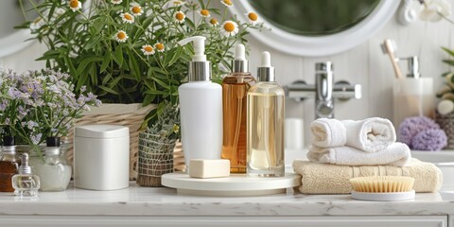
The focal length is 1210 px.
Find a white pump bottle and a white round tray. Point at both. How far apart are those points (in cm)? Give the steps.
White pump bottle: at (200, 108), depth: about 189.7 cm
White round tray: at (230, 184), depth: about 182.5 cm
Difference across the image: about 12.5 cm
Depth difference = 189.7 - 182.5 = 7.2 cm
Total distance = sqrt(difference across the image^2 + depth difference^2) = sqrt(12.5^2 + 7.2^2) = 14.4 cm
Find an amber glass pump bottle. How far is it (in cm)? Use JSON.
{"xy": [235, 111], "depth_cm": 193.0}
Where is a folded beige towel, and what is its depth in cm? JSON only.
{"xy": [344, 173], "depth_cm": 185.5}
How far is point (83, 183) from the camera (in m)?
1.946
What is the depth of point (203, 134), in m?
1.905
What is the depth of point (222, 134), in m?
1.928
